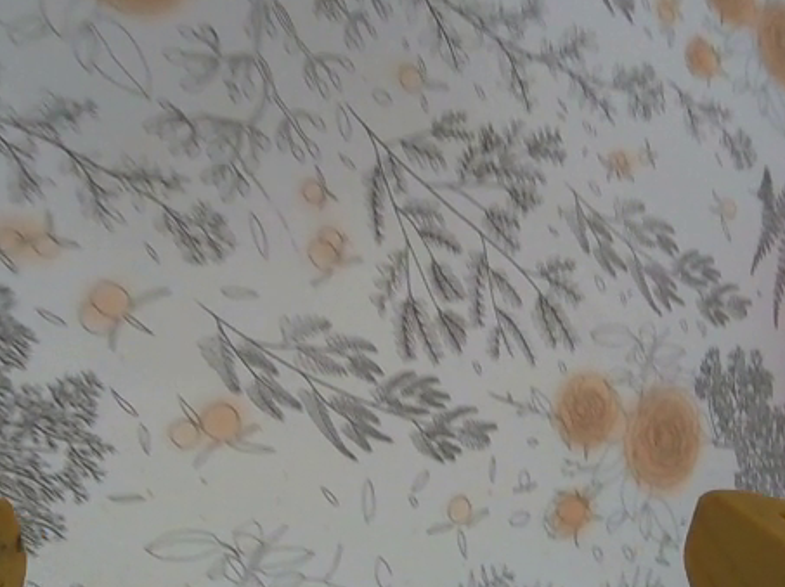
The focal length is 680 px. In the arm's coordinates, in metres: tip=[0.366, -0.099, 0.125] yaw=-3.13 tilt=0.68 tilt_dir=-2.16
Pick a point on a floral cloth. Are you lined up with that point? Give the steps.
Floral cloth: pixel (340, 232)
Spot straight below the gripper: (189, 433)
Gap right in the picture ≈ 0.049 m
Gap up in the picture ≈ 0.061 m
Picture right, in the arm's axes = (cos(yaw), sin(yaw)) = (cos(-3.13), sin(-3.13)) = (-1.000, -0.012)
Picture up, in the arm's axes = (-sin(yaw), cos(yaw)) = (0.012, -1.000)
Move = gap right × picture right + gap up × picture up = 0.049 × (-1.000, -0.012) + 0.061 × (0.012, -1.000) = (-0.048, -0.062) m
New position = tip + move = (0.366, -0.099) + (-0.048, -0.062) = (0.318, -0.161) m
Length of the move = √((-0.048)² + (-0.062)²) = 0.078 m
Lined up (within 0.02 m)? 0.078 ≥ 0.02, so no
